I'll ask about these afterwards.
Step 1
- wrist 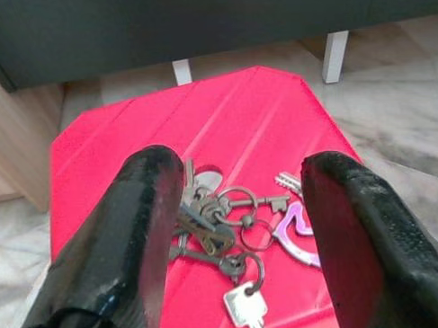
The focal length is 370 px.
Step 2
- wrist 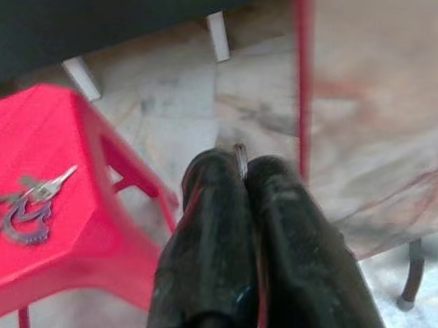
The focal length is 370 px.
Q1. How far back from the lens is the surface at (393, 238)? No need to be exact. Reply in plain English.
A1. It's roughly 46 cm from the lens.

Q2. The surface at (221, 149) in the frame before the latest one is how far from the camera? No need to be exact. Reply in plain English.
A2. I'd estimate 33 cm.

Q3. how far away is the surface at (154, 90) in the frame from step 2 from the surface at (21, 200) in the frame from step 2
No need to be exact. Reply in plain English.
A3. Close to 78 cm.

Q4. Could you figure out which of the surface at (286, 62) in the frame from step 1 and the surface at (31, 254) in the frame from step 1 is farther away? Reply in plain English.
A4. The surface at (286, 62) in the frame from step 1 is further.

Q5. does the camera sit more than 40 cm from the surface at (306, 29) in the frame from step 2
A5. Nope

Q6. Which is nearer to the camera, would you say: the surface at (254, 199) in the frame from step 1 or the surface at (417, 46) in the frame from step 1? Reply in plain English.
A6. I'd say the surface at (254, 199) in the frame from step 1.

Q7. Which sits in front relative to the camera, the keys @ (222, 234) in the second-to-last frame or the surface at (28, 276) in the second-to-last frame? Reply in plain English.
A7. The keys @ (222, 234) in the second-to-last frame is the nearer one.

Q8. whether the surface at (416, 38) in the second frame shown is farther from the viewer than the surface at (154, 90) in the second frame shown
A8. Nope

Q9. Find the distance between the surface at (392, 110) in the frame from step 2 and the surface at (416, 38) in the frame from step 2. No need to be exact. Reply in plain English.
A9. approx 6 cm

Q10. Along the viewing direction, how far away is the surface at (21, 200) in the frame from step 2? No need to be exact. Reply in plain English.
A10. The depth is 39 cm.

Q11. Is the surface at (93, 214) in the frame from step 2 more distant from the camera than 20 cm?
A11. Yep

